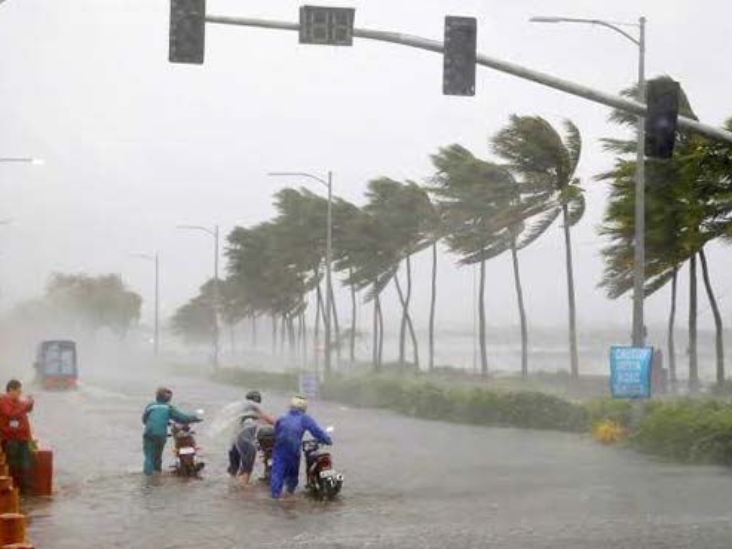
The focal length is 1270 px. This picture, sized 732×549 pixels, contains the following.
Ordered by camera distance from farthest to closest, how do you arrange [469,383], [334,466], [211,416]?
[469,383] > [211,416] > [334,466]

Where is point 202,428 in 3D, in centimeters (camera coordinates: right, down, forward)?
(-425, 400, 3289)

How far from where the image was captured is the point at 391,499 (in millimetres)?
17793

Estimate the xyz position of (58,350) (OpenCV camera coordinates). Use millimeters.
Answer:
(-15471, 3850, 63406)

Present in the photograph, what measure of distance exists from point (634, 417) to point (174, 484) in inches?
445

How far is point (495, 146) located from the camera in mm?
49117

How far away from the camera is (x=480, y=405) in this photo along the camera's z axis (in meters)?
35.7

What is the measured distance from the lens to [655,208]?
40359 millimetres

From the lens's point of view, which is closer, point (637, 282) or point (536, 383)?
point (637, 282)

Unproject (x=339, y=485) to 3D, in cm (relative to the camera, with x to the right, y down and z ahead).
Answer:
(-37, 293, 1754)

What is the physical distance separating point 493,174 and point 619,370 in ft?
90.5

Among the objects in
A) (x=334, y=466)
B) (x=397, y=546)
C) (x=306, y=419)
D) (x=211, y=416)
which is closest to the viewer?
(x=397, y=546)

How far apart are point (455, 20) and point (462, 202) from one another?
40403 mm

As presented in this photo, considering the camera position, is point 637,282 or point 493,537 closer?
point 493,537

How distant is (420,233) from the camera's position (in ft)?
214

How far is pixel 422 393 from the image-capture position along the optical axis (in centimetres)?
4073

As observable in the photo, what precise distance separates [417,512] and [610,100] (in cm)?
651

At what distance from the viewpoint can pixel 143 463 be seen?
2322 centimetres

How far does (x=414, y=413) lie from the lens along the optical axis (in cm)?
4095

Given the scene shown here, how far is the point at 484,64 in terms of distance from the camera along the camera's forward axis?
1723 cm

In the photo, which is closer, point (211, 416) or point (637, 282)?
point (637, 282)

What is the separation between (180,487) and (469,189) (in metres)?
37.4

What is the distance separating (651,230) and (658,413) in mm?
15845
